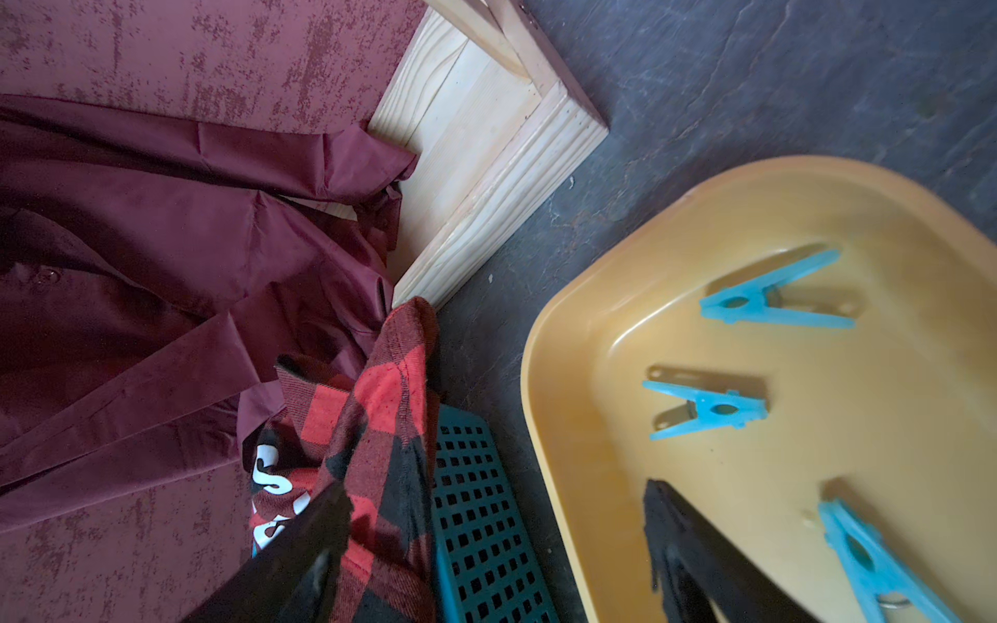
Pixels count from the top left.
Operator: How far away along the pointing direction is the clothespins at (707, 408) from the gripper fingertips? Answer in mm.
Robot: Roughly 71 mm ahead of the tips.
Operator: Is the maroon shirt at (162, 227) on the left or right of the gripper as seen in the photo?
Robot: That's left.
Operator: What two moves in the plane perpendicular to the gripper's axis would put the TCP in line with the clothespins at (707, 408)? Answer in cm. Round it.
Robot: The gripper should go 11 cm right and 3 cm down.
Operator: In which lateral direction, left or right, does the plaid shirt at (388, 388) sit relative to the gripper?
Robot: Left for the plaid shirt at (388, 388).
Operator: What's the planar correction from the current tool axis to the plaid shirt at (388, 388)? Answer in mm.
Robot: You'd move 59 mm left and 36 mm down.
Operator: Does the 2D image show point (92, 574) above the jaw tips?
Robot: No.
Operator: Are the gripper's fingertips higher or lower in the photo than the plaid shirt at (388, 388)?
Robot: In the photo, the gripper's fingertips appear lower than the plaid shirt at (388, 388).
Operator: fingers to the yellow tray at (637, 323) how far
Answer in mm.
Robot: That's about 149 mm.
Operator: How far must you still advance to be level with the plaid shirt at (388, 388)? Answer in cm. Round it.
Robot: Roughly 9 cm ahead of the tips.
